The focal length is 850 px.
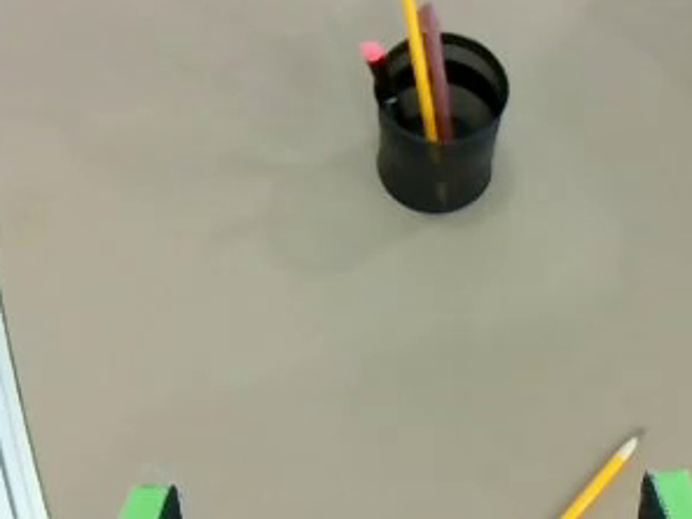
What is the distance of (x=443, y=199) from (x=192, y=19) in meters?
0.26

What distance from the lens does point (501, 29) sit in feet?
2.11

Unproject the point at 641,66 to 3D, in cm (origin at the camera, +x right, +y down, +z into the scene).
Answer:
(23.0, -15.1, 62.5)

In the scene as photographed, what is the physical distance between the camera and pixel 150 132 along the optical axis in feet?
2.04

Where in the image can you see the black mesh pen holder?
(443,134)

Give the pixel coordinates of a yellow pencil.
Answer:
(414, 29)

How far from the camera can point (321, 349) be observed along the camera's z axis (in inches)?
21.71

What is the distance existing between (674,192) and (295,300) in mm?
282

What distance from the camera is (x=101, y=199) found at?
0.60m

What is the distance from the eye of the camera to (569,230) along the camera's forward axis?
57.6 centimetres

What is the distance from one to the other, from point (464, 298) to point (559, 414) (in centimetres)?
10.0

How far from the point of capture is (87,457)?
1.742ft

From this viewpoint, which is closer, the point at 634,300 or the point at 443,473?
the point at 443,473

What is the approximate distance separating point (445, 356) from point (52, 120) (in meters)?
0.35

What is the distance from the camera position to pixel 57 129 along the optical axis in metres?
0.63

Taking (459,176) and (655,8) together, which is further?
(655,8)

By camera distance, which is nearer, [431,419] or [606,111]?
[431,419]

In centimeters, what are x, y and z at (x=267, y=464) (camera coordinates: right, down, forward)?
(-5.0, 12.9, 52.4)

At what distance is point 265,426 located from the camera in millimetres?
534
